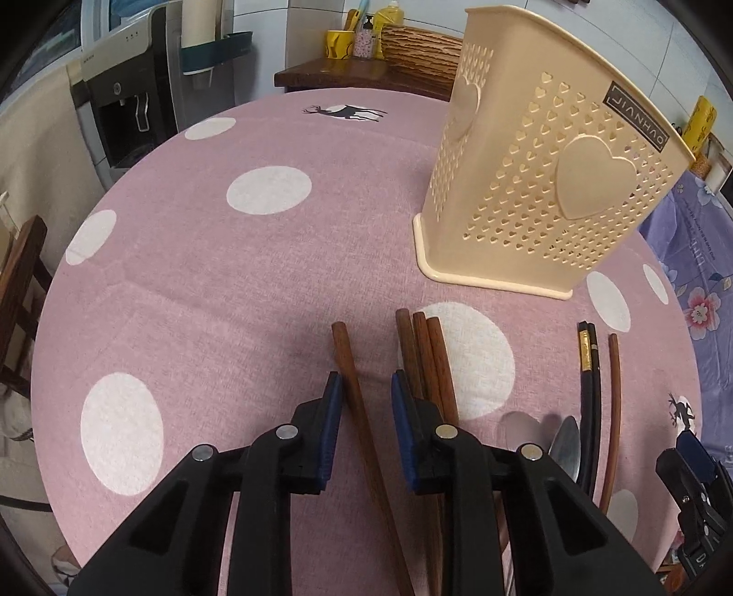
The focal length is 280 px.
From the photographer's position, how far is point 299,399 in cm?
12.4

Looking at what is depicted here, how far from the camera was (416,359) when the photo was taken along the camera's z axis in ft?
0.454

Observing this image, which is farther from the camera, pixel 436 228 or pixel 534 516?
pixel 436 228

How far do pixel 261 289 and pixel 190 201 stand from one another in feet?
0.397

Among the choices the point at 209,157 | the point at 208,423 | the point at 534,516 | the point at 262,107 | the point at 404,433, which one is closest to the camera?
the point at 534,516

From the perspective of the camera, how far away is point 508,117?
3.11 inches

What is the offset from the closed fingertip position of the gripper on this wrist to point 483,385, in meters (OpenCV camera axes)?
(0.063, 0.007, 0.008)

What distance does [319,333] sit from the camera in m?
0.144

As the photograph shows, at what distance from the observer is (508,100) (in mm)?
73

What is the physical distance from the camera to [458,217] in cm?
13.1

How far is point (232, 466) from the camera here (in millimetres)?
61

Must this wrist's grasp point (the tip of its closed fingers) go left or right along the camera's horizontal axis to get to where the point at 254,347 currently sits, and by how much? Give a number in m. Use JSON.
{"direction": "left", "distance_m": 0.057}

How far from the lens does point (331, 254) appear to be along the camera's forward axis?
172 mm

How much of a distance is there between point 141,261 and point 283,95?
364 mm

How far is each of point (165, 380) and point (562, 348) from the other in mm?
244

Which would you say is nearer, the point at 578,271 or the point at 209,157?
the point at 578,271

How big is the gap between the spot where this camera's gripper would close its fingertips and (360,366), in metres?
0.009

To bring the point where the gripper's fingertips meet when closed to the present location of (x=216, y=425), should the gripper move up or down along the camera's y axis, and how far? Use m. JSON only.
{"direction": "down", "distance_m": 0.021}

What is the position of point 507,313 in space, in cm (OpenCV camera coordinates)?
(9.0, 0.4, 16.6)

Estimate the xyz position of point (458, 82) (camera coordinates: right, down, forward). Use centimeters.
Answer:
(4.7, -11.7, 10.6)

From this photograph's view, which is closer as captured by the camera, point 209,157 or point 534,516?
point 534,516

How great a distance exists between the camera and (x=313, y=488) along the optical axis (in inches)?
2.39

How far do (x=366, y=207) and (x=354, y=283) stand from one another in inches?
2.78

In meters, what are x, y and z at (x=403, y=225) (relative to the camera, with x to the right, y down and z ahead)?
(0.026, -0.059, 0.195)

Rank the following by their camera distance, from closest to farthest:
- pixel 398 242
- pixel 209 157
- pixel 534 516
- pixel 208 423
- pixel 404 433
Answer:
pixel 534 516 < pixel 404 433 < pixel 208 423 < pixel 398 242 < pixel 209 157

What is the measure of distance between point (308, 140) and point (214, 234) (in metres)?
0.155

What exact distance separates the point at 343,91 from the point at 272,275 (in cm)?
40.7
